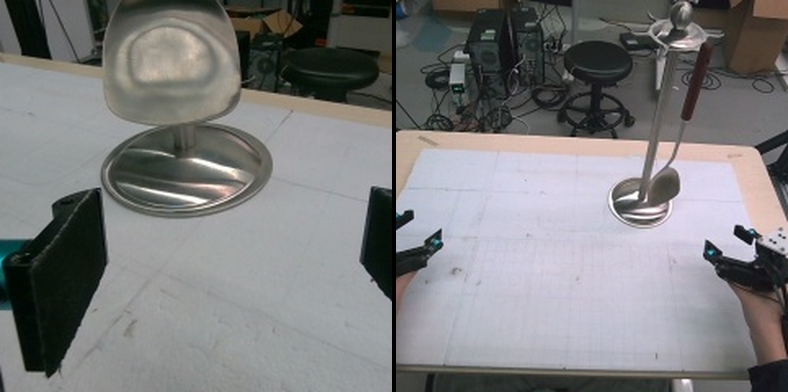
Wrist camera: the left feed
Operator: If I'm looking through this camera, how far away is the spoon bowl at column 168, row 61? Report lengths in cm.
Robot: 21 cm
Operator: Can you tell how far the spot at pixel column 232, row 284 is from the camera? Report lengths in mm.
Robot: 207 mm
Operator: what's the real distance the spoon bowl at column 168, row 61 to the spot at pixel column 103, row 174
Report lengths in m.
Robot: 0.13 m
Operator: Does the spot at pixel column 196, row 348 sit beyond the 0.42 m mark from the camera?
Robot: no
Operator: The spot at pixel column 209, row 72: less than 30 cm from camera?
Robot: yes
